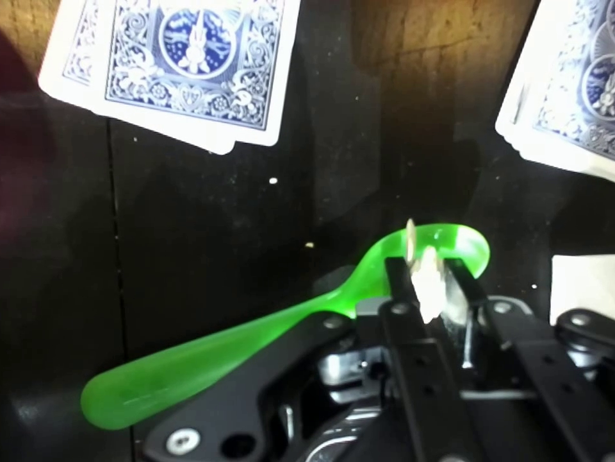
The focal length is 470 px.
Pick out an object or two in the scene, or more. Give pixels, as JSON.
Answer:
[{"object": "spoon", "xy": [269, 330]}]

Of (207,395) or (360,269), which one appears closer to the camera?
(207,395)

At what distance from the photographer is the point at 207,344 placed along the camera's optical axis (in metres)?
0.174

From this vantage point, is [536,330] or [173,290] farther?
[173,290]

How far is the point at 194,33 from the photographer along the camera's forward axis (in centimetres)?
16.6

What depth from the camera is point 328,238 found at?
0.180 metres

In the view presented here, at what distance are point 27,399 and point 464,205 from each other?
0.180m

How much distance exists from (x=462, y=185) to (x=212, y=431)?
134 millimetres

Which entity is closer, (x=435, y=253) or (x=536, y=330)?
(x=536, y=330)

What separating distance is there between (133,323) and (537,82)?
175mm

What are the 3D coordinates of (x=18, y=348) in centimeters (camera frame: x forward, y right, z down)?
(17.9, -10.4, 4.3)

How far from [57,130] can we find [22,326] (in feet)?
0.235

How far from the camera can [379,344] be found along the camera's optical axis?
11.9cm

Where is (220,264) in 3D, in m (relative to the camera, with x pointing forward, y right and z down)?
(0.179, -0.032, 0.013)

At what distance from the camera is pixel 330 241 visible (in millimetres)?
180

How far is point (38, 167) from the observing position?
171 millimetres

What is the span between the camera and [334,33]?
0.556 ft

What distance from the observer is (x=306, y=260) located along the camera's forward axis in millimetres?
181
